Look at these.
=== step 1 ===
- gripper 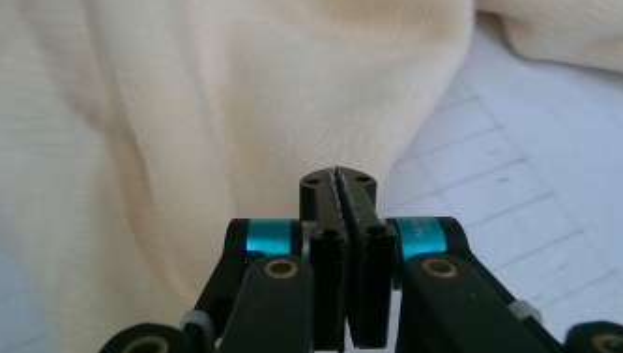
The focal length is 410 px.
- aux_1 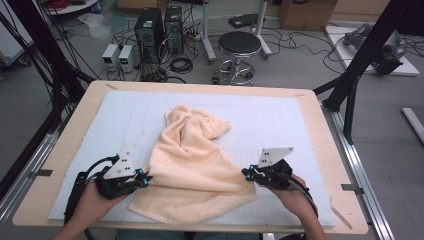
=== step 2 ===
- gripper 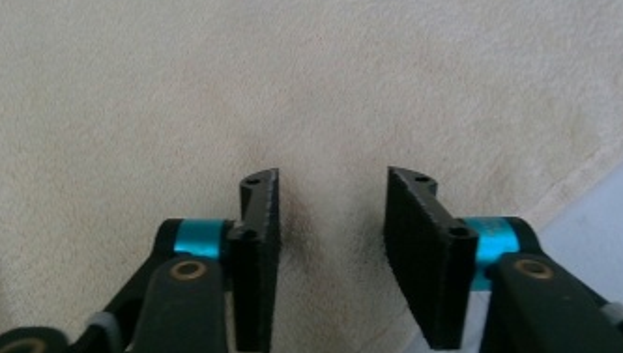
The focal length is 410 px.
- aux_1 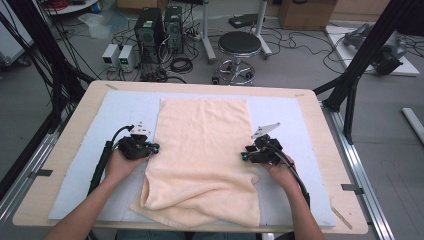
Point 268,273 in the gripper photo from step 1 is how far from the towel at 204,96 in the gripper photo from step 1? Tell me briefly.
My estimate is 135 millimetres.
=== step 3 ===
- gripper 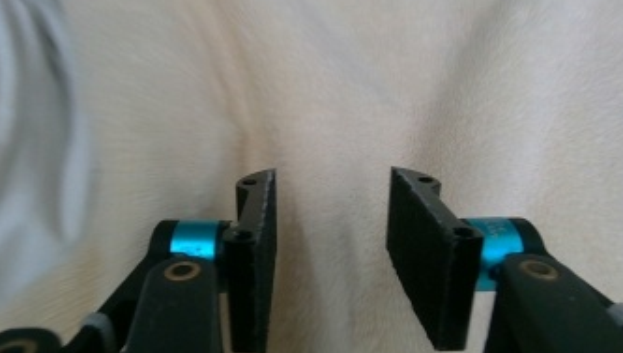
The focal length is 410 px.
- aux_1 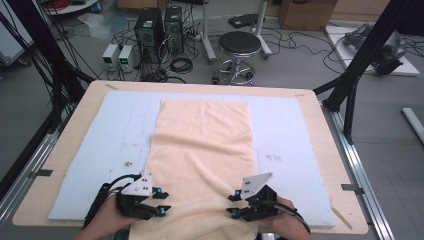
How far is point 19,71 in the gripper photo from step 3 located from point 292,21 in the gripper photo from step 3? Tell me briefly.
Roughly 137 millimetres in a straight line.
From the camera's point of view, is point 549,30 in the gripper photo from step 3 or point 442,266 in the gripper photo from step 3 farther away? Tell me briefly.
That's point 549,30 in the gripper photo from step 3.
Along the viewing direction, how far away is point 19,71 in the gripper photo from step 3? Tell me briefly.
Maybe 193 millimetres.
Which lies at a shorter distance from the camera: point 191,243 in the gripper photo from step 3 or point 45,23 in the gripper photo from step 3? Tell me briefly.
Point 191,243 in the gripper photo from step 3, by the look of it.
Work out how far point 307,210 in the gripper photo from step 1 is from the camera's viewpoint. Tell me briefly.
Roughly 109 millimetres.
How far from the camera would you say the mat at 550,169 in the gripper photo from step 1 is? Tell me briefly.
It's 193 millimetres away.
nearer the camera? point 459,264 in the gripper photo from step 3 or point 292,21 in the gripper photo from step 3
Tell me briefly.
Closer: point 459,264 in the gripper photo from step 3
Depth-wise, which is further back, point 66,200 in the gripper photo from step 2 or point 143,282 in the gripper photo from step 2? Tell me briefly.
Farther: point 66,200 in the gripper photo from step 2
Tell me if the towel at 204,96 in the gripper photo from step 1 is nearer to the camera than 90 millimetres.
Nope
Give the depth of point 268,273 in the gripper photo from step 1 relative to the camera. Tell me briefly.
70 millimetres.
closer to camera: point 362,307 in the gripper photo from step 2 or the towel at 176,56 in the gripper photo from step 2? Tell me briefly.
Point 362,307 in the gripper photo from step 2.
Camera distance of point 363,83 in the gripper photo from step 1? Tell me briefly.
It's 199 millimetres away.
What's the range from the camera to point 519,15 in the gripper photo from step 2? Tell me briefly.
That's 142 millimetres.
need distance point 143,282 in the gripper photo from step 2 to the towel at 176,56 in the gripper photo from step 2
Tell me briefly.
Estimated: 91 millimetres.
